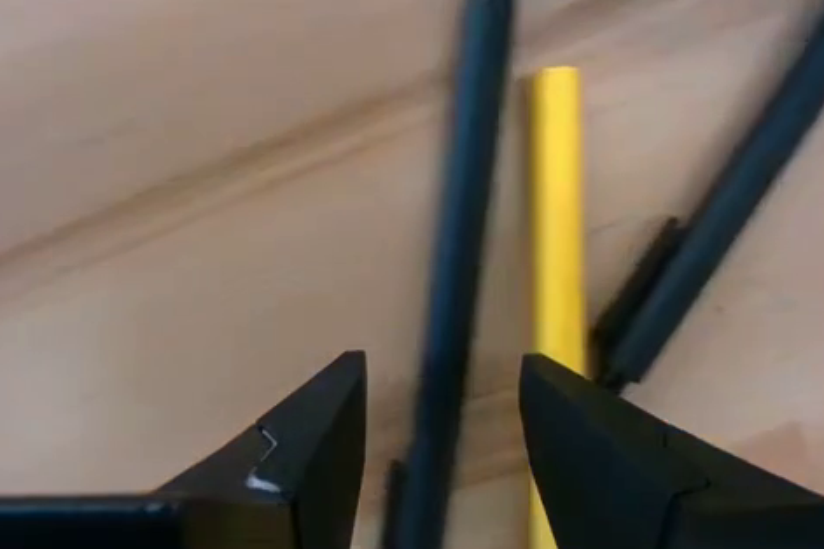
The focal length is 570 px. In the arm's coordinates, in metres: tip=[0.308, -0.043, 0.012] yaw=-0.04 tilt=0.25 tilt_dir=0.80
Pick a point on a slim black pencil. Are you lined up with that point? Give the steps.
Slim black pencil: pixel (462, 221)
Going straight down, the gripper lands at: (422, 348)
Gap right in the image ≈ 0.008 m
Gap up in the image ≈ 0.029 m
Image right, in the arm's axes = (cos(yaw), sin(yaw)) = (cos(-0.04), sin(-0.04)) = (0.999, -0.040)
Image up, in the arm's axes = (-sin(yaw), cos(yaw)) = (0.040, 0.999)
Move = gap right × image right + gap up × image up = 0.008 × (0.999, -0.040) + 0.029 × (0.040, 0.999) = (0.009, 0.029) m
New position = tip + move = (0.308, -0.043) + (0.009, 0.029) = (0.317, -0.014) m
Length of the move = √(0.009² + 0.029²) = 0.030 m
Lined up (within 0.02 m)? 0.030 ≥ 0.02, so no
